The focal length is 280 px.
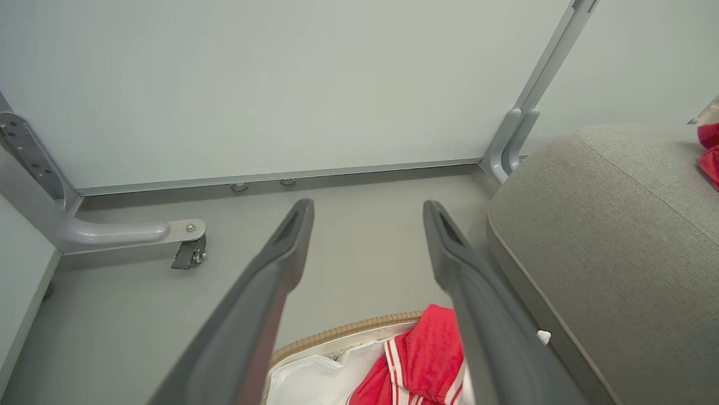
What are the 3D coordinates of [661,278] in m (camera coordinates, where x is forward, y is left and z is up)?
(0.293, -0.344, -0.098)

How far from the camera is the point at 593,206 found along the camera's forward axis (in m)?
0.36

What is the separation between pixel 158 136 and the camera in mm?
456

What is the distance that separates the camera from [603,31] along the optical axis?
1.931ft

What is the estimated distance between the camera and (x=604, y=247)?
34.5 cm

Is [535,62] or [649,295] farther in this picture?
[535,62]

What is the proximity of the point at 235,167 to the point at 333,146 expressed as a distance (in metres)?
0.20

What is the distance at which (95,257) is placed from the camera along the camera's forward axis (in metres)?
0.47

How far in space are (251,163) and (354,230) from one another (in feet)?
0.85

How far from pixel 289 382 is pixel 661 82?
1235 millimetres

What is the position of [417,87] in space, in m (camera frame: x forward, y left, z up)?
(0.549, -0.115, 0.213)

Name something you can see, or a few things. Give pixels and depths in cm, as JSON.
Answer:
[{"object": "jersey", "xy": [427, 359], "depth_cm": 31.8}]

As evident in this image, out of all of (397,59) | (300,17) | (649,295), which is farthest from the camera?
(397,59)

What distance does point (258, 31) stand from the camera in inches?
15.61

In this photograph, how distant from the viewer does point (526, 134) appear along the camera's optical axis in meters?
0.74

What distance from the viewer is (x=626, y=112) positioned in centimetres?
82.6

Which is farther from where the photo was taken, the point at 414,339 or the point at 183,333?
the point at 183,333

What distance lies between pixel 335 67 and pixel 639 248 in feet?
1.64
